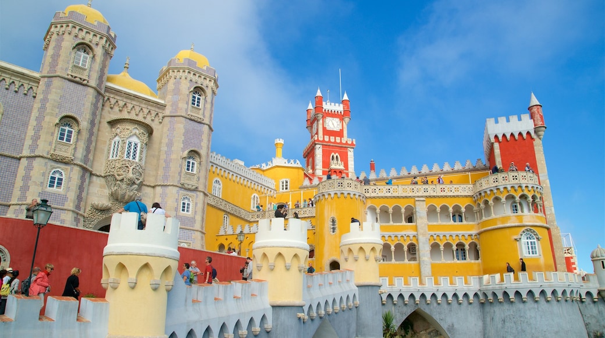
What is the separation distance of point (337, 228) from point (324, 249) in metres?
1.69

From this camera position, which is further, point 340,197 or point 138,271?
point 340,197

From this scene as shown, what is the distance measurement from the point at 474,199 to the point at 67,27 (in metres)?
29.8

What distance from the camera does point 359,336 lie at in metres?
20.0

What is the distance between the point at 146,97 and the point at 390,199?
63.2ft

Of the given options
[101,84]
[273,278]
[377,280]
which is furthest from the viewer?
[101,84]

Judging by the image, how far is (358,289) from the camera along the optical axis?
804 inches

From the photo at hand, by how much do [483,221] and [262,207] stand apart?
69.1 feet

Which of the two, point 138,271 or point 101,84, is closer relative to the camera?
point 138,271

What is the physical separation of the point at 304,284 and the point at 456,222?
74.4ft

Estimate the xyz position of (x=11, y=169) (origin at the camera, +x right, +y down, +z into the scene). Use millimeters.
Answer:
(-15393, 15, 23516)

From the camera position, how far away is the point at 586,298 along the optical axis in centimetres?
2817

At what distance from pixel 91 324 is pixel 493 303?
26115 millimetres

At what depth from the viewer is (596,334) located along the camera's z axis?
90.3 feet

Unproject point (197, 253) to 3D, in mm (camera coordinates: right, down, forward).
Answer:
(-4684, 3750, 19844)

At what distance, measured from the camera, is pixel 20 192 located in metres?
23.0

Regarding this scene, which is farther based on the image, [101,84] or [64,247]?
[101,84]

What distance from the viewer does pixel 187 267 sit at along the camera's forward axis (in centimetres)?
1243

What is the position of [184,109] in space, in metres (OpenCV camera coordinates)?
(-7.97, -4.03, 30.08)

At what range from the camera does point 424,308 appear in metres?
29.0

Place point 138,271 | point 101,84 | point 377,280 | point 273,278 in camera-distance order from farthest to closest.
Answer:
point 101,84
point 377,280
point 273,278
point 138,271

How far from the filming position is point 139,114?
95.9ft

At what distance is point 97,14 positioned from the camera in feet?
90.7
